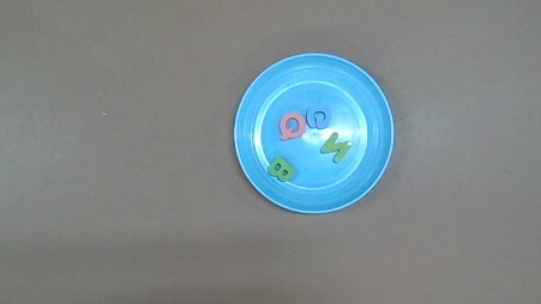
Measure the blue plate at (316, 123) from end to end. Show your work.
Physical size ≈ 19.7 cm
Endpoints: (313, 54), (313, 212)
Size in pixels = 212 − 54 = 158 px
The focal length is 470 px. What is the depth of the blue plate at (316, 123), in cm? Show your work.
Distance = focal length × physical size / size in pixels = 470 × 19.7 / 158 = 58.6 cm
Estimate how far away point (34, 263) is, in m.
0.615
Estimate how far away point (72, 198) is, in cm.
60.9
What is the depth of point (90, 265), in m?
0.614
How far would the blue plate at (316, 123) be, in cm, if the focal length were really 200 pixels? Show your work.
Distance = focal length × physical size / size in pixels = 200 × 19.7 / 158 = 24.9 cm
